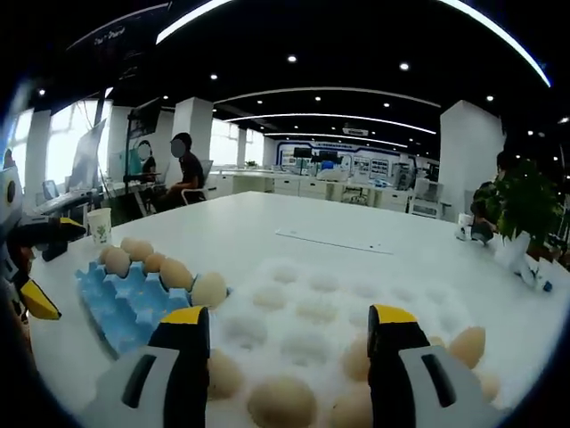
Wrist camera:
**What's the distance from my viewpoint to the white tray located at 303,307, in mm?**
179 mm

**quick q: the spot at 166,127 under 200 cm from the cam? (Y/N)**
N

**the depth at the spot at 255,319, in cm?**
15.5 cm

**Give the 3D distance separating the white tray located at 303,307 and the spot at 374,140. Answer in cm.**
700.1 cm

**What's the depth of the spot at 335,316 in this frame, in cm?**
16.5 cm

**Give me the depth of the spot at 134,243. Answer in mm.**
217 mm

